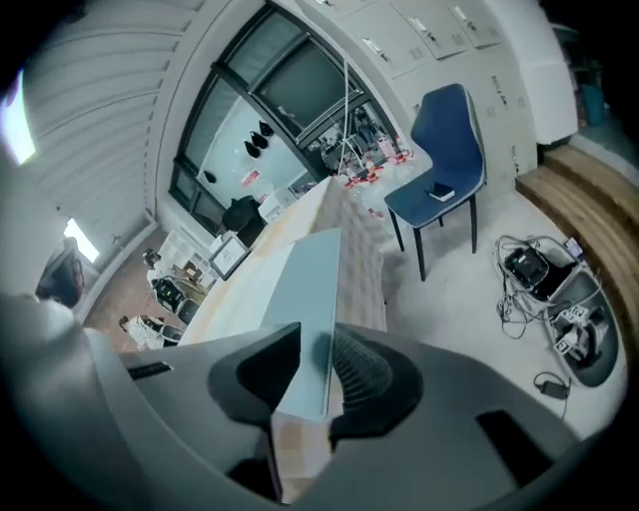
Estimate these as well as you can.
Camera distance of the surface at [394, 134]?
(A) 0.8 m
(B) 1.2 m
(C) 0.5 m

(B) 1.2 m

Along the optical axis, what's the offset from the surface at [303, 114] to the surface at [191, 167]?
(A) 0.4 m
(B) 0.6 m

(B) 0.6 m

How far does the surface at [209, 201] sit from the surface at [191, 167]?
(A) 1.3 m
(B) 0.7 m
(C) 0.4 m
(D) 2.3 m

(B) 0.7 m

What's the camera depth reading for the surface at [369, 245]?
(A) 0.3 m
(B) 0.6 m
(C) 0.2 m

(B) 0.6 m

